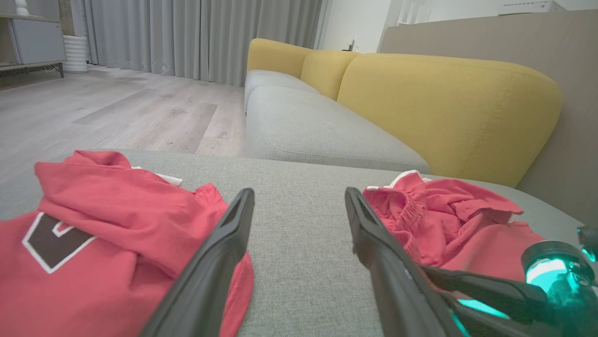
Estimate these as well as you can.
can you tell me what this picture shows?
a gripper's two dark fingers reach over a grey surface with crumpled red fabric on both sides, and a grey and yellow sofa sits behind in a room with a pale wood floor and grey curtains.
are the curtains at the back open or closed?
drawn closed
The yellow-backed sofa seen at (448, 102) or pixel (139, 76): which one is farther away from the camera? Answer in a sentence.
I think pixel (139, 76).
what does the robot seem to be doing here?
it seems to be handling or tidying some clothes.
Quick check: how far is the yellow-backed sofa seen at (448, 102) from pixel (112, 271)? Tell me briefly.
approx 91.4 centimetres
